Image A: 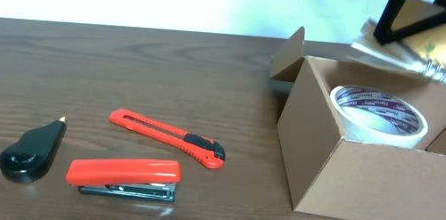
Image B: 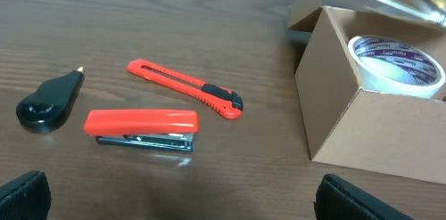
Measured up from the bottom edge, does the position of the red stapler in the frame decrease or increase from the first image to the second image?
Increase
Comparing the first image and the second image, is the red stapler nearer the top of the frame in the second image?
Yes
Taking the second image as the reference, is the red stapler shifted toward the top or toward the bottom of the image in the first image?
Toward the bottom
